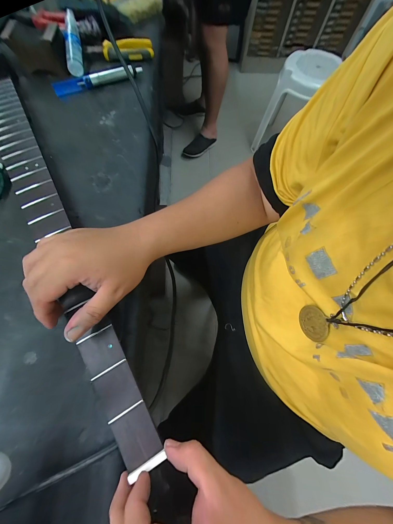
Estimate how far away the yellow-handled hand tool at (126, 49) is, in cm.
45.3
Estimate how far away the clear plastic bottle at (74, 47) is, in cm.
43.4
